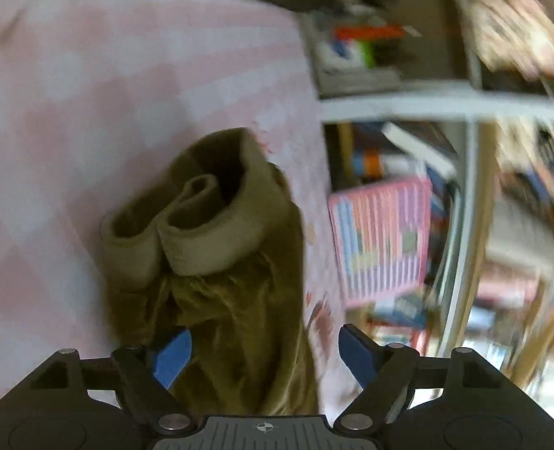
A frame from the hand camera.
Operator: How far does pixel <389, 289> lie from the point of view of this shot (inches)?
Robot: 28.0 in, roughly.
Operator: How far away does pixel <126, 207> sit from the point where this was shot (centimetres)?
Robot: Its depth is about 15.8 cm.
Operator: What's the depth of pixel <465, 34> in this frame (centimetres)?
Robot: It's roughly 40.7 cm from the lens.
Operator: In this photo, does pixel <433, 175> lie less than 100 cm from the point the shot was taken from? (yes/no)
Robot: yes
